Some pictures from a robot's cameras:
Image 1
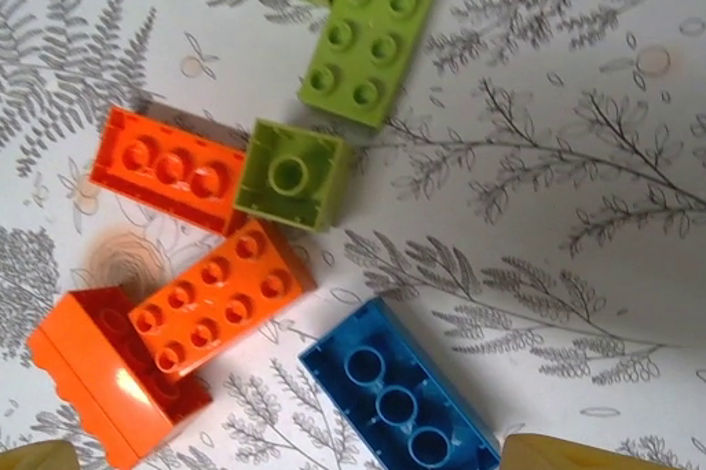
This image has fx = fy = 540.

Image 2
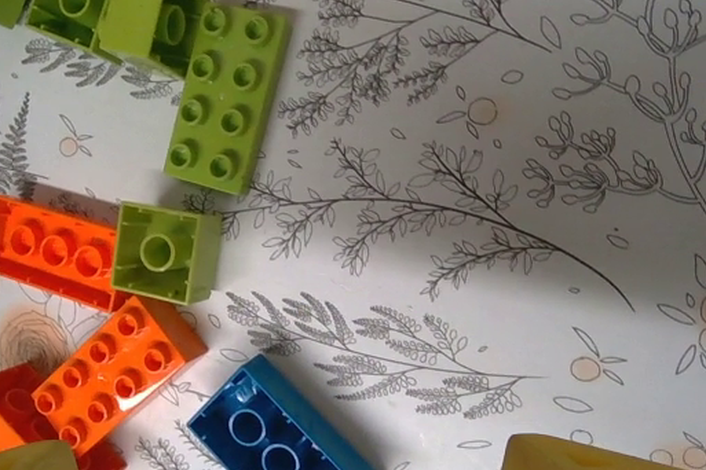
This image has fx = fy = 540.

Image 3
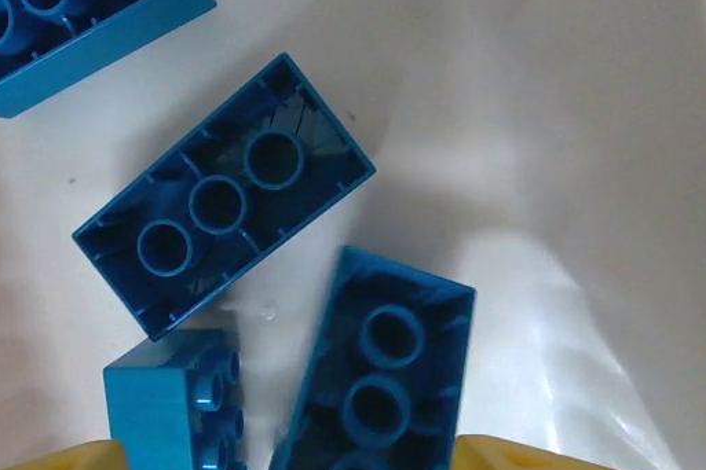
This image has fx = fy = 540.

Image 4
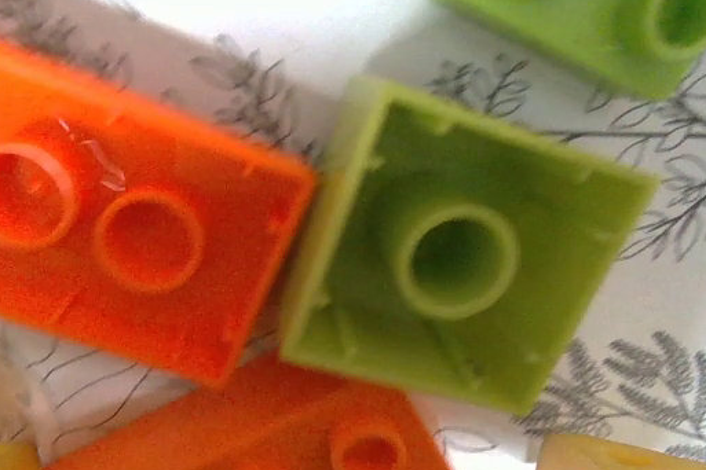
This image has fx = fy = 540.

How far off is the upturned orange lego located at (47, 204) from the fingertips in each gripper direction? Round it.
0.03 m to the left, 0.05 m up, 0.00 m back
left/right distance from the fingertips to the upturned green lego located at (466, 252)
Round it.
0.02 m to the right
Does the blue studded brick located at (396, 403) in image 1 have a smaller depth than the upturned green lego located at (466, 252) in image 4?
no
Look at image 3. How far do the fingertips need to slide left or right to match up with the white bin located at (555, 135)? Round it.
0.06 m to the right
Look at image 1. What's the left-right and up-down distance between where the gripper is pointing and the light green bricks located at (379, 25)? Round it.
0.03 m to the right, 0.07 m up
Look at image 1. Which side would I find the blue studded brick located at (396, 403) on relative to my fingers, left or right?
right
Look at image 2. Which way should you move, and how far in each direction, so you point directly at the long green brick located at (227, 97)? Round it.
0.02 m to the left, 0.04 m up
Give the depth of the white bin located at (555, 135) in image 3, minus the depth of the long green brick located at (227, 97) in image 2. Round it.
-0.06 m
